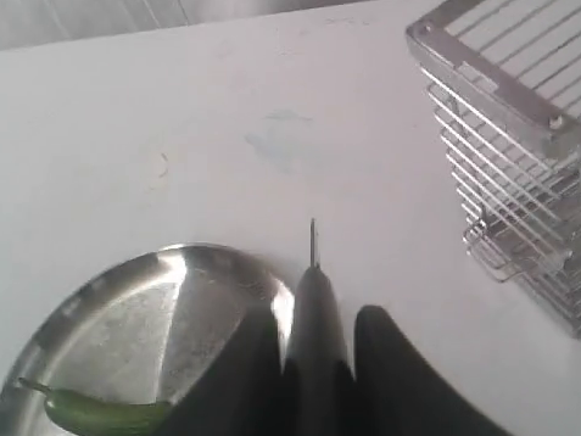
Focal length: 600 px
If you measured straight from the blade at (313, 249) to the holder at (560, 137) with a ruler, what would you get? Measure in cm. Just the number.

25.9

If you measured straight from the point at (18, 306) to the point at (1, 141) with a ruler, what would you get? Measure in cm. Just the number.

25.1

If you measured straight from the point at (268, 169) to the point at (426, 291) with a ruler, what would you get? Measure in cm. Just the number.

19.4

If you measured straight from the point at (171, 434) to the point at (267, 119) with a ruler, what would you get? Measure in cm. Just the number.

52.2

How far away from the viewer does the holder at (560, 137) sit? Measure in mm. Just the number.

244

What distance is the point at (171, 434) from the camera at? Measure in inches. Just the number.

3.1

